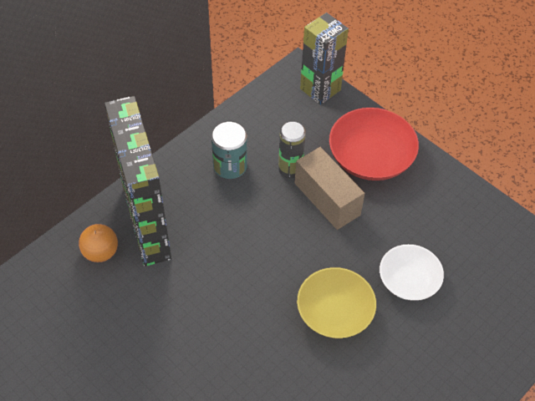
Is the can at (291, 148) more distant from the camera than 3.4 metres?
no
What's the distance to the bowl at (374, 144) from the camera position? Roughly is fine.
1.9 metres
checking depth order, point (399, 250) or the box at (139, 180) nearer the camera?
the box at (139, 180)
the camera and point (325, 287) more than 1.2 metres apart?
yes
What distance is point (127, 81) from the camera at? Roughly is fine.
2.2 metres
